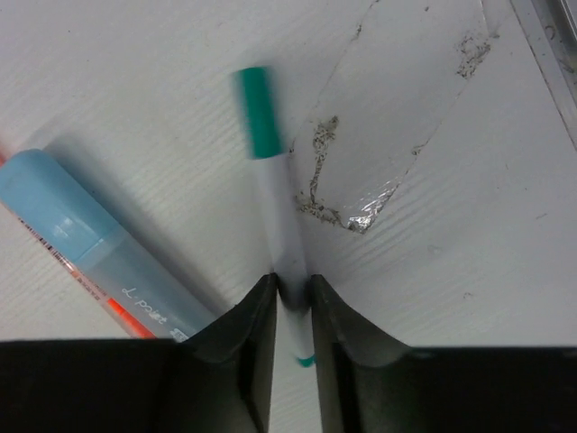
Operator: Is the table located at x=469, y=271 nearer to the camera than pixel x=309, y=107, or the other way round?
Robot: pixel x=309, y=107
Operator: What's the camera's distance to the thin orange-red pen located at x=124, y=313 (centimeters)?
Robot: approx. 15.2 cm
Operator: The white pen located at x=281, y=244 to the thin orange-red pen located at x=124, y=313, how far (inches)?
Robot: approx. 3.0 in
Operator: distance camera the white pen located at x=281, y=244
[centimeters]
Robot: approx. 13.7 cm
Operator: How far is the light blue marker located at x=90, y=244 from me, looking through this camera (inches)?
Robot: approx. 5.1 in
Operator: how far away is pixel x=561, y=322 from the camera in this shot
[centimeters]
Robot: approx. 16.0 cm
